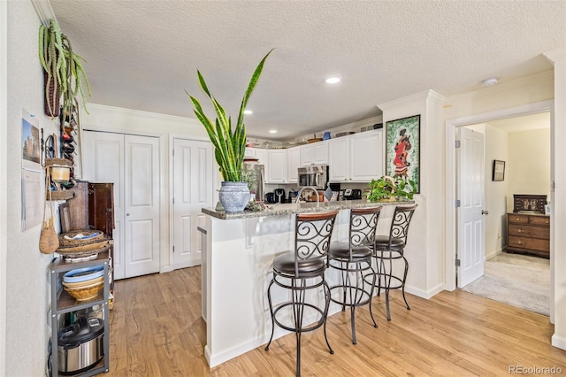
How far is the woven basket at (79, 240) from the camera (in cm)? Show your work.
Endpoints: (59, 240), (104, 235)
True span ≈ 31.4 cm
Apparent span = √((104 − 59)² + (240 − 235)²) = 45 px
Focal length ≈ 260 px
Distance from the camera = focal length × true span / apparent span = 260 × 31.4 / 45 = 181.4 cm
